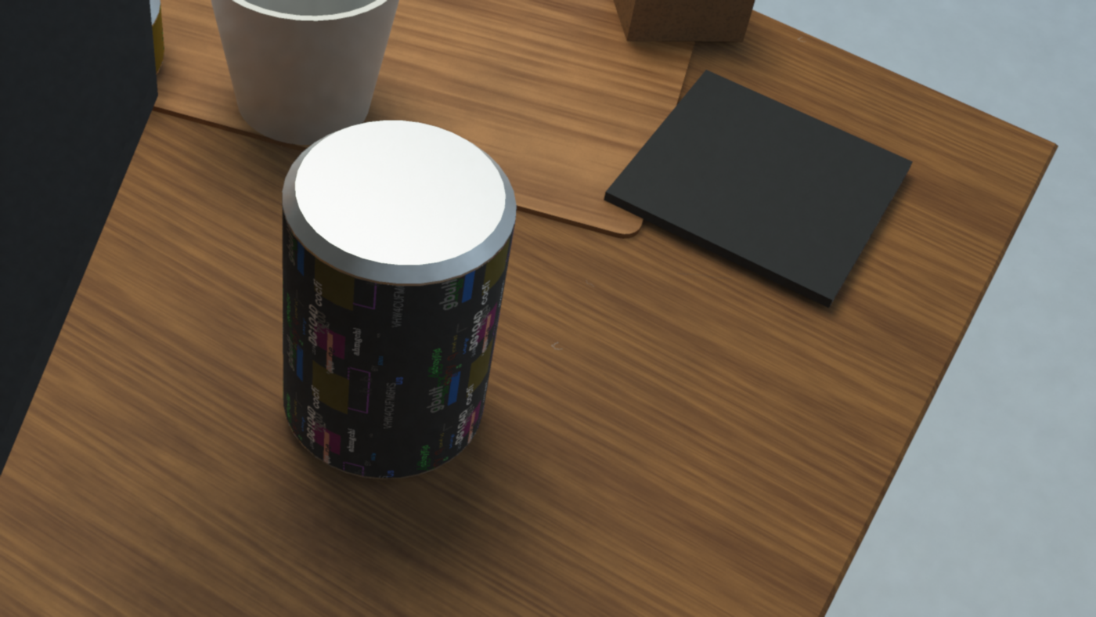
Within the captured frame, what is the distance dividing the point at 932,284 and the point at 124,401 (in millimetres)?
339

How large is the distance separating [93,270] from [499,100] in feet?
0.661

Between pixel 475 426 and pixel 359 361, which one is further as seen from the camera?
pixel 475 426

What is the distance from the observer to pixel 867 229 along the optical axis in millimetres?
607

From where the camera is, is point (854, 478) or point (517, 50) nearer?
point (854, 478)

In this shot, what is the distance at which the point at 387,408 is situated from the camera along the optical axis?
0.458 m

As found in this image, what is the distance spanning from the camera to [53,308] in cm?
36.7

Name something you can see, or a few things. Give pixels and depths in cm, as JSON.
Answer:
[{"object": "tile", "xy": [762, 185], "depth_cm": 61.7}]

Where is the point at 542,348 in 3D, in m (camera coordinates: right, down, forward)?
(-0.002, 0.016, 0.545)

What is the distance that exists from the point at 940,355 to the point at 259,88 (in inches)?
11.98

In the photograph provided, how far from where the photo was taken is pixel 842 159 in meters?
0.637

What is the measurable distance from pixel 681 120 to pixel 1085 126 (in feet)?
5.892

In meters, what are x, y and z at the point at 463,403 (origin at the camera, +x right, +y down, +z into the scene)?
(-0.029, 0.033, 0.477)

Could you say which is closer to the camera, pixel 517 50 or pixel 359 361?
pixel 359 361

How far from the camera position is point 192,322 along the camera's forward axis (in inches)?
20.86

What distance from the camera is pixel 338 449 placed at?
1.575 feet

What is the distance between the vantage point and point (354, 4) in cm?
61.2

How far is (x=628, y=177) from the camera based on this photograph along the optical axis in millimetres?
608
